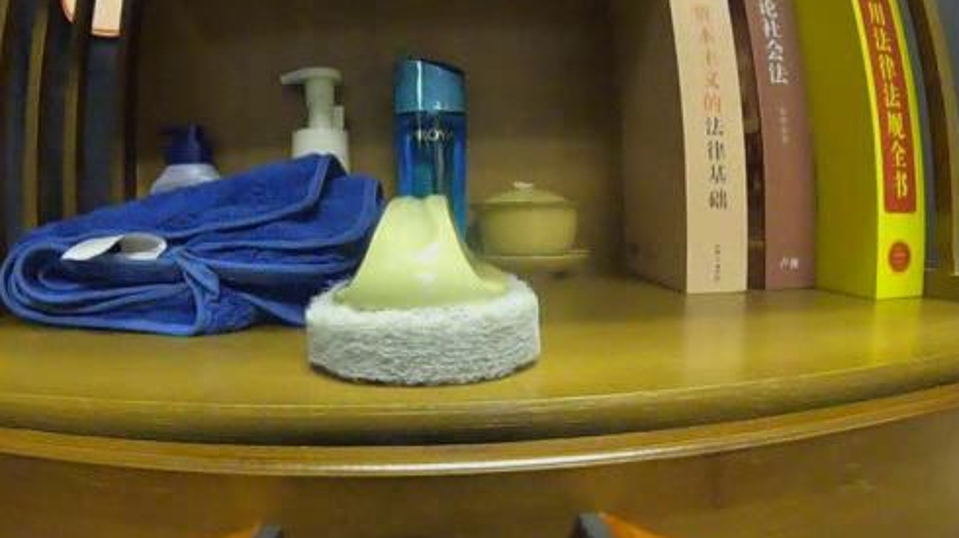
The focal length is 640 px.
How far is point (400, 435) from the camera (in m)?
0.170
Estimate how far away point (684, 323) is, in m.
0.272
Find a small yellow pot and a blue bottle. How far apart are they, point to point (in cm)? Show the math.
Small yellow pot: pixel (525, 216), depth: about 44.8 cm
Blue bottle: pixel (429, 94), depth: about 45.3 cm
Offset across the image: about 12.4 cm
Depth offset = 45.3 - 44.8 = 0.5 cm
Straight-line distance = sqrt(offset across the image^2 + depth offset^2) = sqrt(12.4^2 + 0.5^2) = 12.4 cm
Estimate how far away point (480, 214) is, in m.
0.466
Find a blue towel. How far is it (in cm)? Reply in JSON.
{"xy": [263, 231], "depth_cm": 29.5}
